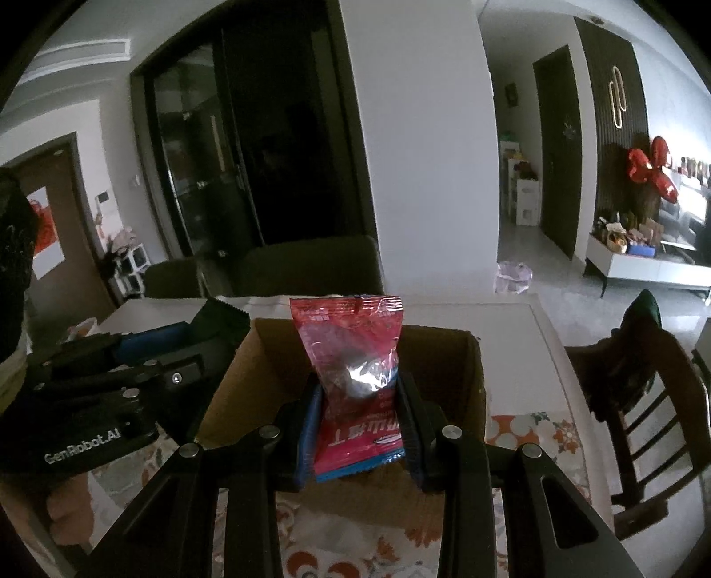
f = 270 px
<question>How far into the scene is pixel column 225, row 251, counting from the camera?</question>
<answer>1.691 m</answer>
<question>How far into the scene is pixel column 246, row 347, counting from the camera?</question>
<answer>0.273 m</answer>
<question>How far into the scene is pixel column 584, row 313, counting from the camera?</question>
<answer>1.411 m</answer>
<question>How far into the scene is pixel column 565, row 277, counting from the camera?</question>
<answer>1.798 m</answer>
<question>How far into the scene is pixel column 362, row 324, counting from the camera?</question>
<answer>0.118 m</answer>
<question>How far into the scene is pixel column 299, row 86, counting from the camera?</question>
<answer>1.056 m</answer>
